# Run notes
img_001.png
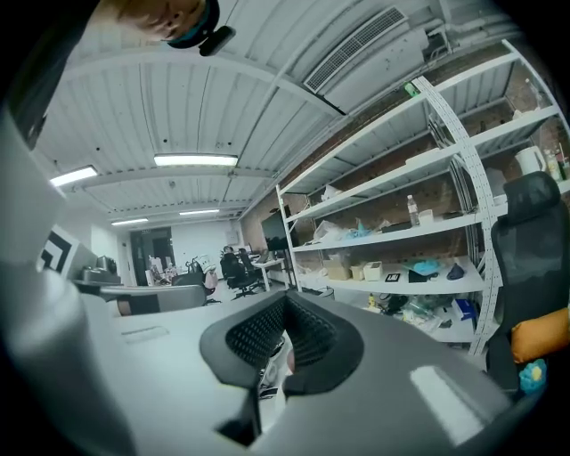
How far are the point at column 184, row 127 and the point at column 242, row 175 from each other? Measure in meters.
1.39
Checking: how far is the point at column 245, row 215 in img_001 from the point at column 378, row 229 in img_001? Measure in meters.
4.72
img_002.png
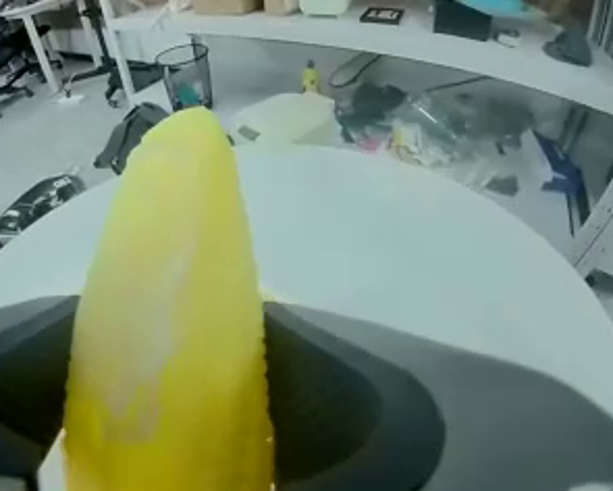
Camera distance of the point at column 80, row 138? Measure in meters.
1.29
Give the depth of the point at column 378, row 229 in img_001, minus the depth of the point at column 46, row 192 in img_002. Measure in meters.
0.20
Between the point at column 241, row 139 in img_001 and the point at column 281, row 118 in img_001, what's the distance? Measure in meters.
0.69
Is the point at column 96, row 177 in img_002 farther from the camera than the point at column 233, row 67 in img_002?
No
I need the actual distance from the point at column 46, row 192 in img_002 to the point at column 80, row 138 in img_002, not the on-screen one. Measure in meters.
0.57
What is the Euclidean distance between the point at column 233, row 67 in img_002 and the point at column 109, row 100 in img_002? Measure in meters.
0.84
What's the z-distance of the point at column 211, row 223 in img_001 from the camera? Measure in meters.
5.05
